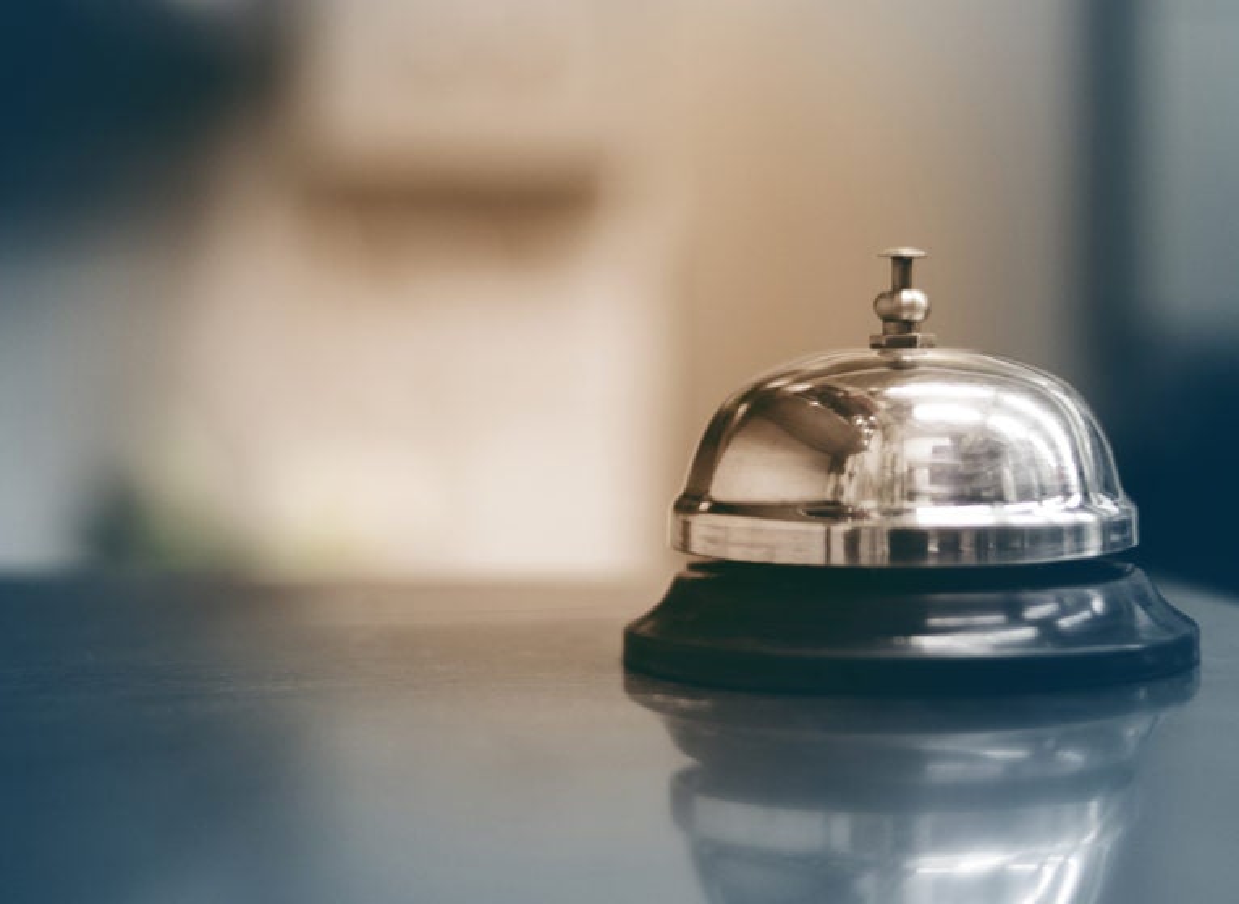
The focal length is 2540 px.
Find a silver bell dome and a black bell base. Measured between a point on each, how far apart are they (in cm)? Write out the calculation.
Silver bell dome: at (904, 460), depth ~ 37.2 cm
Black bell base: at (911, 628), depth ~ 36.7 cm
Offset across the image ~ 2.4 cm
Depth offset = 37.2 - 36.7 = 0.5 cm
Straight-line distance = sqrt(offset across the image**2 + depth offset**2) = sqrt(2.4**2 + 0.5**2) = 2.5 cm
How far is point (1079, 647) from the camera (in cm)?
37.1
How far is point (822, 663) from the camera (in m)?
0.36
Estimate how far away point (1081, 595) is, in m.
0.38
